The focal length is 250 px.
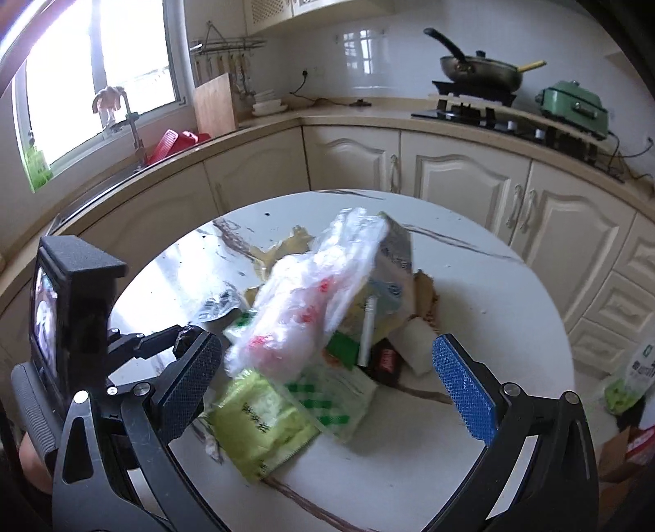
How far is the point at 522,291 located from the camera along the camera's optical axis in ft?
0.70

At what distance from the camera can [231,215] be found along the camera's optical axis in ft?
1.39

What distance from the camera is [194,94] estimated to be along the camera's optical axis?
0.81 m

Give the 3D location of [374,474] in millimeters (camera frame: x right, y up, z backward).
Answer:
(32, -136, -120)

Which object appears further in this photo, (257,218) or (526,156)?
(526,156)

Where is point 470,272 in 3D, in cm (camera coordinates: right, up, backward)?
(16.1, -0.8, -24.8)

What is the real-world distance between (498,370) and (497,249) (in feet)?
0.57

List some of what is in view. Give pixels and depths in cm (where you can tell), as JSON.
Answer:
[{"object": "wok", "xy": [479, 70]}, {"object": "table", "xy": [471, 295], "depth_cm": 22.4}, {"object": "green appliance", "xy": [573, 107]}, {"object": "yellow-green packet", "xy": [262, 418], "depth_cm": 15.0}, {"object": "cardboard box", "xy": [622, 450]}, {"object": "clear bag", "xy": [303, 311]}]

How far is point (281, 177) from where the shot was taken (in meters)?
0.89

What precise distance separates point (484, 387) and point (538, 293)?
229mm

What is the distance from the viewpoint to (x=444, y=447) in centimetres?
12.5

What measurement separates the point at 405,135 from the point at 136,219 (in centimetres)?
79.0

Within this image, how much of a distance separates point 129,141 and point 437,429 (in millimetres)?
1288

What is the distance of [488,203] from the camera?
62.1 centimetres

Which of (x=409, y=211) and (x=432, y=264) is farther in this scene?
(x=409, y=211)

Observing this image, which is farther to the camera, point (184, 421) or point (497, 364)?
point (497, 364)

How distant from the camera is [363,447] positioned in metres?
0.14

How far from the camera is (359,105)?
1.04 metres
